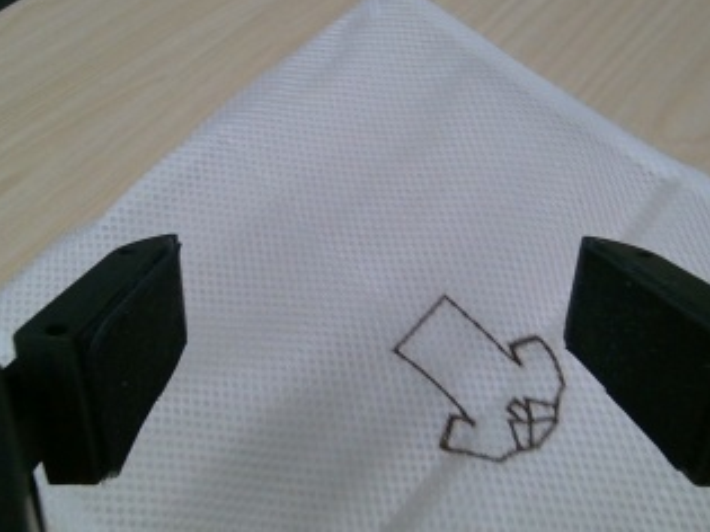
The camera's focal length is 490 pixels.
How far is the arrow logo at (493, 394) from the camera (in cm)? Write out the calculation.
True size: about 7.2 cm
Edges: (393, 349), (555, 422)
Size in pixels = sqrt((555 - 393)^2 + (422 - 349)^2) = 178 px
Distance from the camera = focal length * true size / size in pixels = 490 * 7.2 / 178 = 19.8 cm
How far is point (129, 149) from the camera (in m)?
0.253
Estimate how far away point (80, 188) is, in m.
0.244
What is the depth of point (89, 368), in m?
0.067
